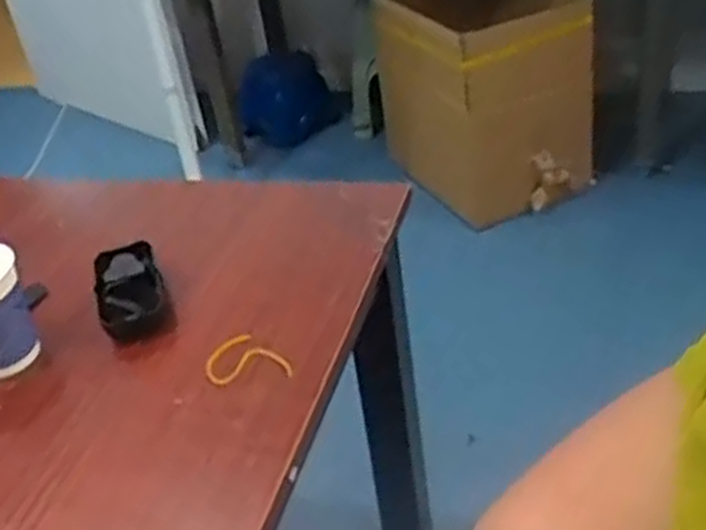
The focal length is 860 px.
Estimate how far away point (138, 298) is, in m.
0.715
